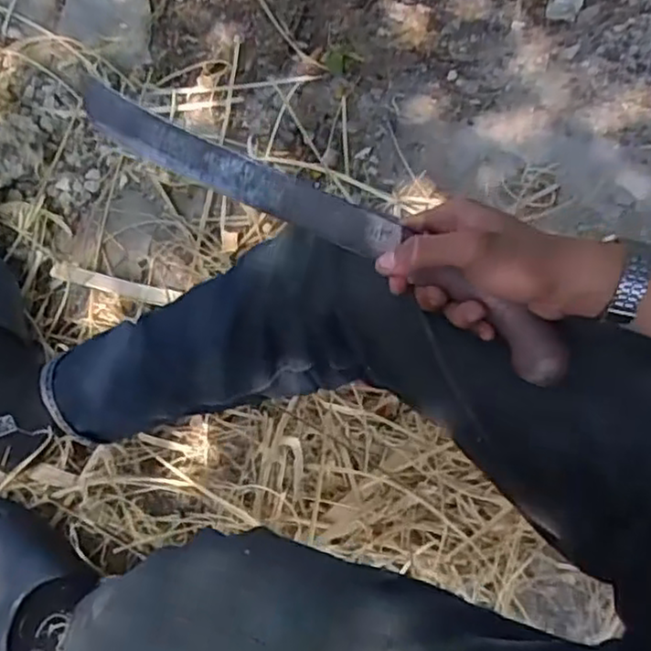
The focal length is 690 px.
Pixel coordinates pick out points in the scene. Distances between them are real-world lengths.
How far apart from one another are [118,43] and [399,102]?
1.469ft

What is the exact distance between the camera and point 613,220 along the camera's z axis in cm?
93.7

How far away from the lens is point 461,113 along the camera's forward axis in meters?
1.037

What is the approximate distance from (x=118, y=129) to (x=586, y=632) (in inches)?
26.83

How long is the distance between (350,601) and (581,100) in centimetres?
96.0

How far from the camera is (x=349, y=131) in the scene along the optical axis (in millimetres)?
1017

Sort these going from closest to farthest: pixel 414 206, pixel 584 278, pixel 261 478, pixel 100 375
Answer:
1. pixel 584 278
2. pixel 100 375
3. pixel 261 478
4. pixel 414 206

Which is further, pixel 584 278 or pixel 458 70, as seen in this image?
pixel 458 70

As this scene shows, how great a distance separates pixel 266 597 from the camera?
0.269m

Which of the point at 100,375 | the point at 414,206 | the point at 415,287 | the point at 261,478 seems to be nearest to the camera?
the point at 415,287

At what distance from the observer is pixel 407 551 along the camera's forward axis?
0.748 m

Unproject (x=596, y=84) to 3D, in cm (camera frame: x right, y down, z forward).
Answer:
(41.3, -36.7, 105.0)

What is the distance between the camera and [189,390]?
2.103 ft

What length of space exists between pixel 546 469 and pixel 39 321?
681 millimetres

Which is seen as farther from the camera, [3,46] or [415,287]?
[3,46]

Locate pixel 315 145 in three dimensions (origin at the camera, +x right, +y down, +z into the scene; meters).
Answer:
(-0.014, -0.260, 0.999)

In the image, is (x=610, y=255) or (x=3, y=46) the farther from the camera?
(x=3, y=46)

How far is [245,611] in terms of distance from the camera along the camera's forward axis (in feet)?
0.866

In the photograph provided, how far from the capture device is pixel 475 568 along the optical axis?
29.21 inches

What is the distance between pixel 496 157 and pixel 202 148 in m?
0.595

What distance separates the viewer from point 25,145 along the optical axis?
3.168 feet

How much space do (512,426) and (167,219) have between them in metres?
0.604

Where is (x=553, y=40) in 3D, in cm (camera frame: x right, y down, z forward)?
(36.0, -44.9, 108.8)
